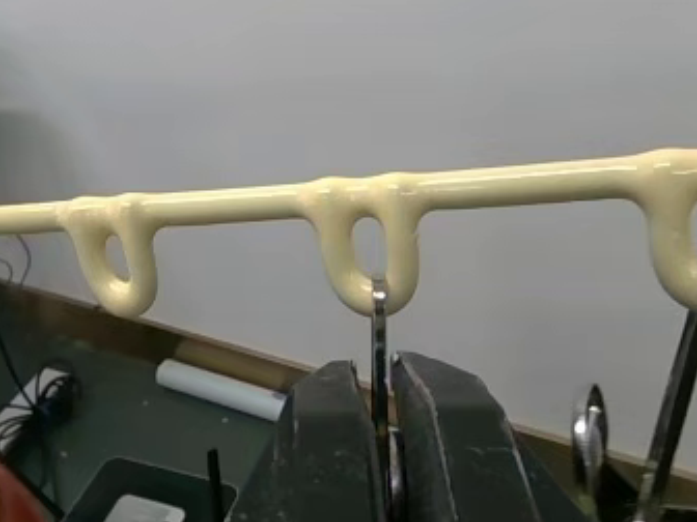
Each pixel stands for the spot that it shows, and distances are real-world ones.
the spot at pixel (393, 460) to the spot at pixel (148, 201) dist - 6.2 cm
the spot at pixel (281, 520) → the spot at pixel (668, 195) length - 6.2 cm
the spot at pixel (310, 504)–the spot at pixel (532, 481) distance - 2.0 cm
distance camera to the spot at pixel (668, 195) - 9.9 cm
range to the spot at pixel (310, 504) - 6.8 cm
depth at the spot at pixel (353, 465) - 7.2 cm
